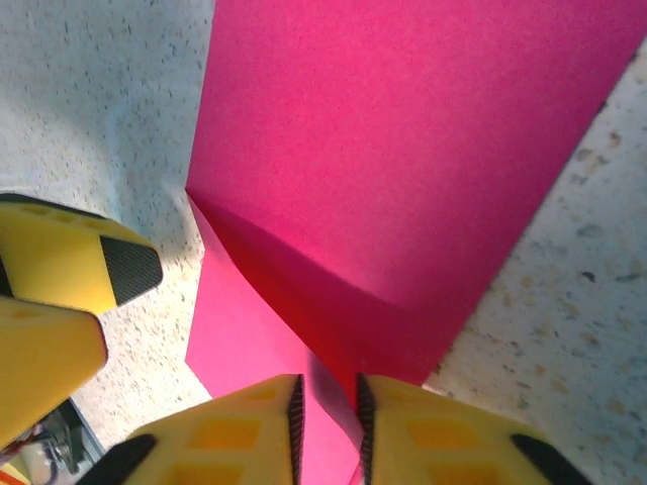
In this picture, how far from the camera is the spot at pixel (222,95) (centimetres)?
approx. 12.9 cm

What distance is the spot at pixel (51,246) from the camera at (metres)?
approx. 0.146 m

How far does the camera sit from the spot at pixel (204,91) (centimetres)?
approx. 13.5 cm

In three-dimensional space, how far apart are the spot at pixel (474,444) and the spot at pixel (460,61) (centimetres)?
approx. 7.0 cm

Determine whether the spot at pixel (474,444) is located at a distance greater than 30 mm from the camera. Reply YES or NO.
YES

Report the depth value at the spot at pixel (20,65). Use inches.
approx. 10.5 in

